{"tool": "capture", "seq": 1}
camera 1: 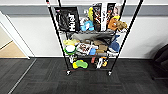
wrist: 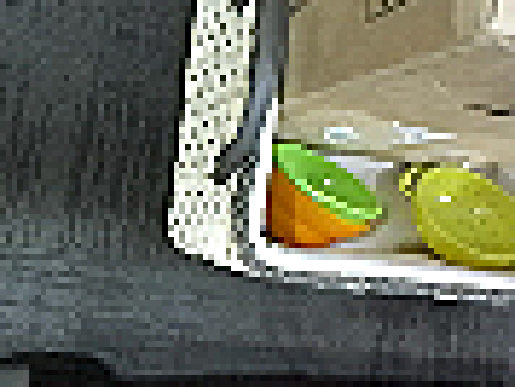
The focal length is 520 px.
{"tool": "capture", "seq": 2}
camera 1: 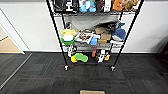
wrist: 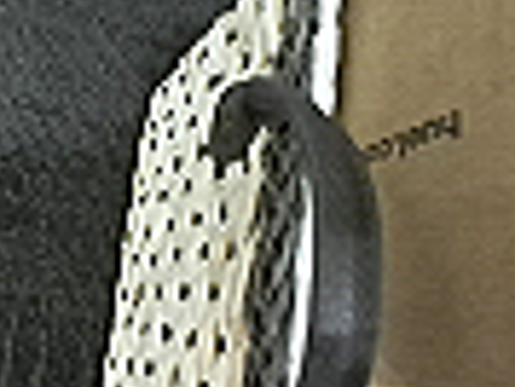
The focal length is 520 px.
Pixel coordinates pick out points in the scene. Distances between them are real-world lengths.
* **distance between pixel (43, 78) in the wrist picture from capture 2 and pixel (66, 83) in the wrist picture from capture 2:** 1.4 centimeters
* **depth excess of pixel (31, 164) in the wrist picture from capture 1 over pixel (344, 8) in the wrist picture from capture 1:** 14.3 centimeters
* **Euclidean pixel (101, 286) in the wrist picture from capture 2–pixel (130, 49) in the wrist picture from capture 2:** 15.1 centimeters
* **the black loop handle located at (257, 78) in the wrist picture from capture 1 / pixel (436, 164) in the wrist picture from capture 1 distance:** 32.3 centimeters
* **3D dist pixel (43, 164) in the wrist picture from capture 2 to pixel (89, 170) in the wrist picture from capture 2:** 2.7 centimeters
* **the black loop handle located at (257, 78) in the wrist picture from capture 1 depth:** 31.4 centimeters
